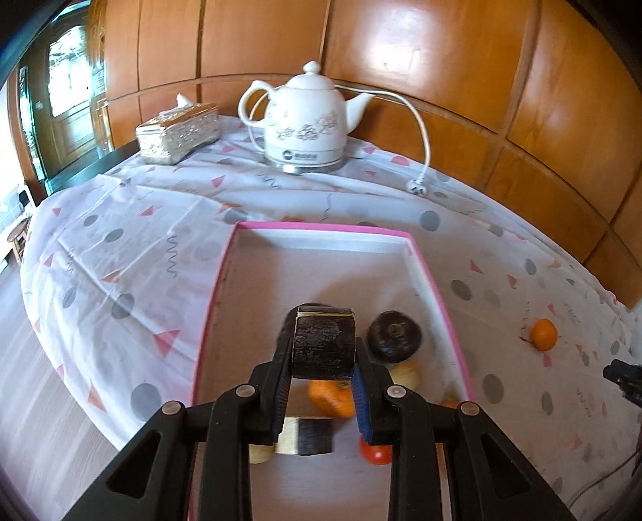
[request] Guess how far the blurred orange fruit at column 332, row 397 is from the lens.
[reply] 13.0 cm
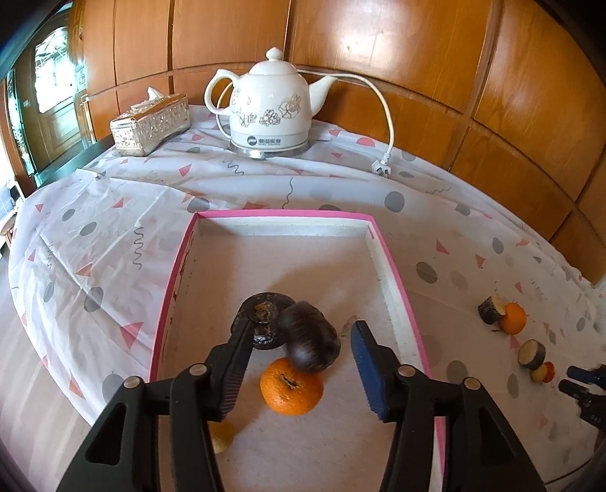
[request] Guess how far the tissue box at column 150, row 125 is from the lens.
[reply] 33.8 cm
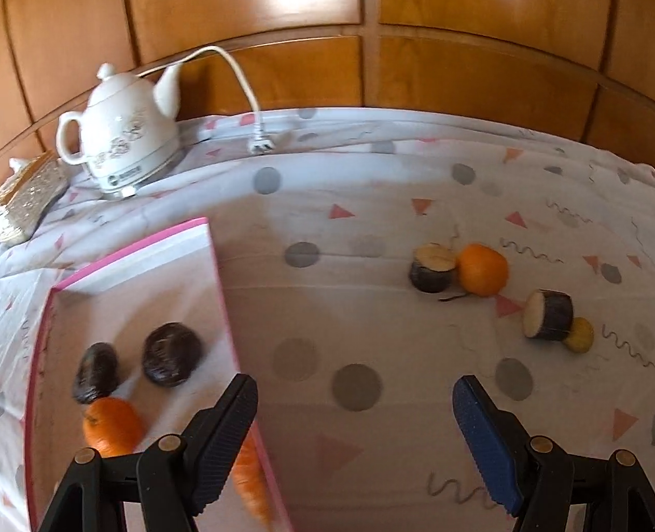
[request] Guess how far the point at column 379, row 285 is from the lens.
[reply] 23.1 cm
